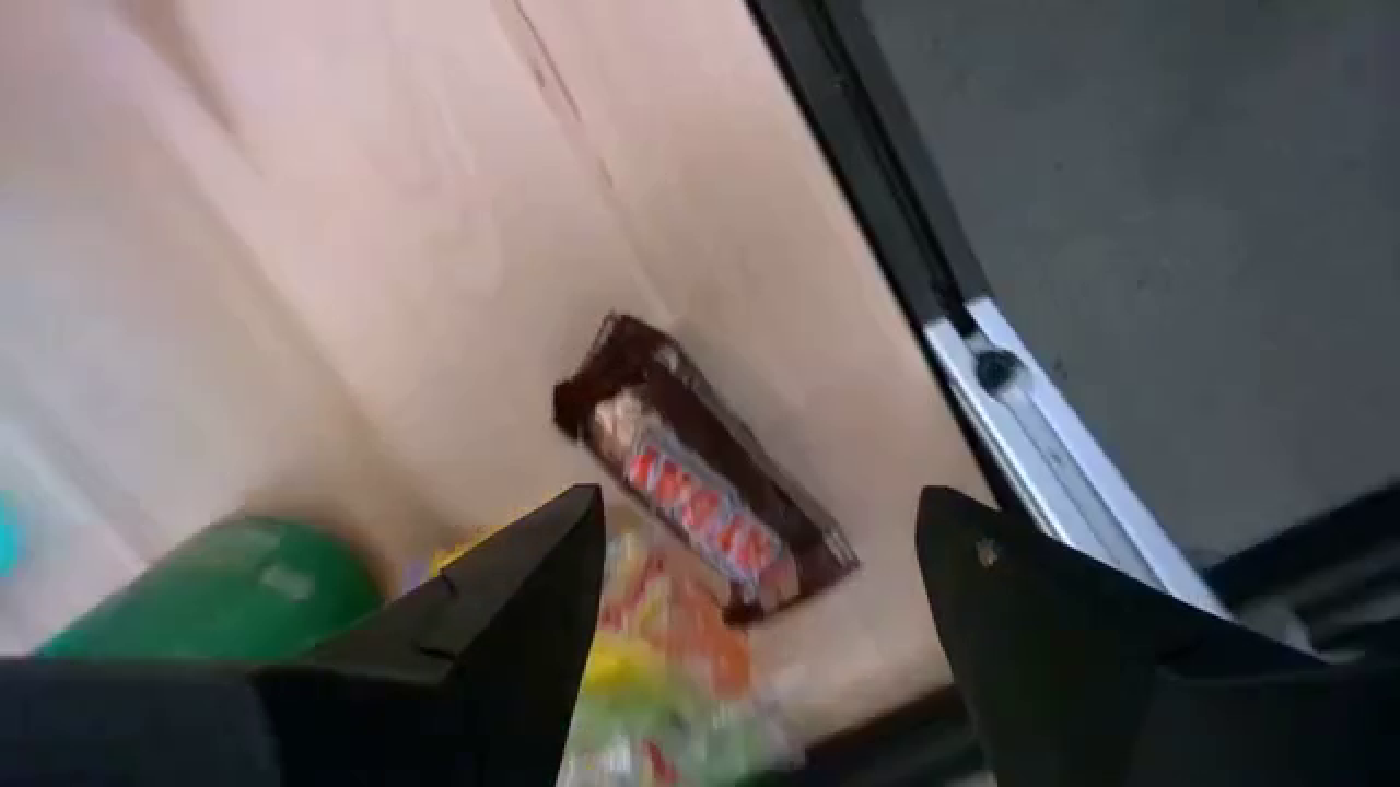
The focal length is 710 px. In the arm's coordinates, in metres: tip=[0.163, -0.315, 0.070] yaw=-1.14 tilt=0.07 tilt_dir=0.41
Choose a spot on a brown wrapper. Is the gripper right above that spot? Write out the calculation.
Brown wrapper: pixel (639, 407)
Going straight down, the gripper lands at: (743, 385)
Error right in the picture ≈ -0.028 m
Error up in the picture ≈ -0.003 m
Picture right, in the arm's axes = (cos(yaw), sin(yaw)) = (cos(-1.14), sin(-1.14)) = (0.418, -0.909)
Picture up, in the arm's axes = (-sin(yaw), cos(yaw)) = (0.909, 0.418)
Move = error right × picture right + error up × picture up = -0.028 × (0.418, -0.909) + (-0.003) × (0.909, 0.418) = (-0.014, 0.024) m
New position = tip + move = (0.163, -0.315) + (-0.014, 0.024) = (0.149, -0.291) m
Length of the move = √((-0.014)² + 0.024²) = 0.028 m
Lined up (within 0.02 m)? 0.028 ≥ 0.02, so no
